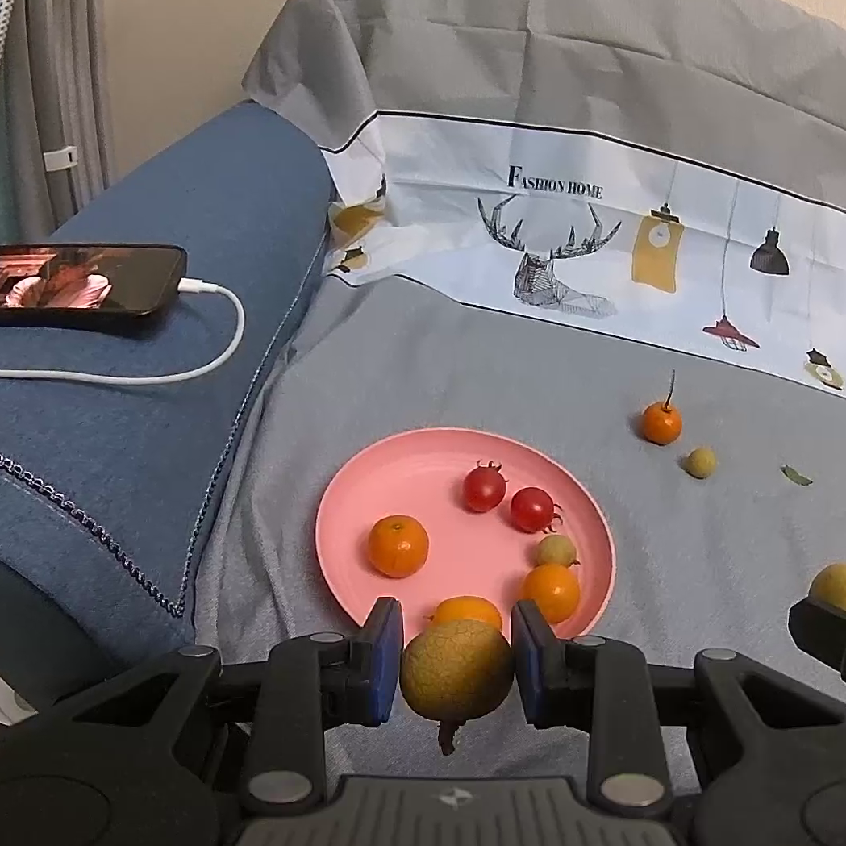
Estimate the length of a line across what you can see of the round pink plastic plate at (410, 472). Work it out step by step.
Actual size ≈ 20.2 cm
Opposite edges: (315, 534), (609, 532)
Size in the image = sqrt((609 - 315)^2 + (534 - 532)^2) = 294 px
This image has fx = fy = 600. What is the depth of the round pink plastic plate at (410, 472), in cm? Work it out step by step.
Distance from the camera = focal length * actual size / size in the image = 600 * 20.2 / 294 = 41.2 cm
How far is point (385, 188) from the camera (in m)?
0.643
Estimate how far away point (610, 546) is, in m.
0.404
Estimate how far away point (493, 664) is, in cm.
12.6
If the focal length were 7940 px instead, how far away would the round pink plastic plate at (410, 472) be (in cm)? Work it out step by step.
Distance from the camera = focal length * actual size / size in the image = 7940 * 20.2 / 294 = 545.5 cm
